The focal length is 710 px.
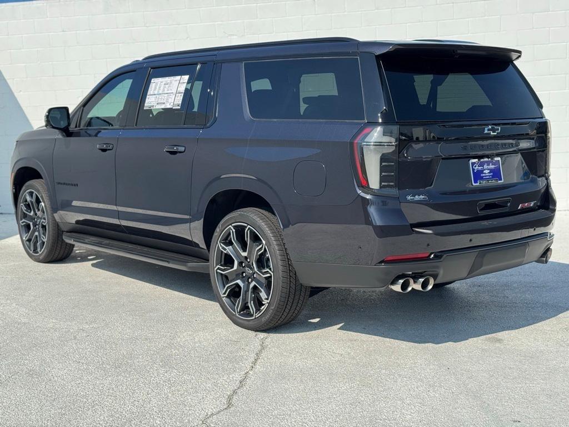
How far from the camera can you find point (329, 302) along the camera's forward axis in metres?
5.42

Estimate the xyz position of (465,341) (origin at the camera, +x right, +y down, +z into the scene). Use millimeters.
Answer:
(1153, 811, 4504)

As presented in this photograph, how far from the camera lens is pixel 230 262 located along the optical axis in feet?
16.1

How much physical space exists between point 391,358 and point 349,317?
87 cm

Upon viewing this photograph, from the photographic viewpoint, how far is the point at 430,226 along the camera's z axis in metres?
4.09

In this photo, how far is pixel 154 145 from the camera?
5.36m

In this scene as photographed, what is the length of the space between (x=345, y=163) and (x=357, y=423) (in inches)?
57.9

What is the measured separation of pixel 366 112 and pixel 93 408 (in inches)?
85.8

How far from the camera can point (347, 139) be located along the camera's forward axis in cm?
407

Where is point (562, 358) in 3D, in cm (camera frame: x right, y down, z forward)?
(164, 85, 418)

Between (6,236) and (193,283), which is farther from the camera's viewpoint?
(6,236)

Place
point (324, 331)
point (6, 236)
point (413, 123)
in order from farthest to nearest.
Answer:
1. point (6, 236)
2. point (324, 331)
3. point (413, 123)

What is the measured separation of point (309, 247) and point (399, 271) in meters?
0.58

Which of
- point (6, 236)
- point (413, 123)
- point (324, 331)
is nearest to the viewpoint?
point (413, 123)

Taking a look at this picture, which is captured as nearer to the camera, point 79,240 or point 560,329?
point 560,329

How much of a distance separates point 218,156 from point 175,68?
1.03 m

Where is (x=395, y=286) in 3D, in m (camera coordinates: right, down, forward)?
(0.65, 0.42, 4.13)

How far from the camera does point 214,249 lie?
4910mm

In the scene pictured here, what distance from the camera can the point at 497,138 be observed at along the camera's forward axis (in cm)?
434

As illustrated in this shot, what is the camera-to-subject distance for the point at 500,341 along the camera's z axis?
450cm

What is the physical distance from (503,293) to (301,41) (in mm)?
2588

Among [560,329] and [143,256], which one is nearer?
[560,329]

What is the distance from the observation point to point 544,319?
494 cm
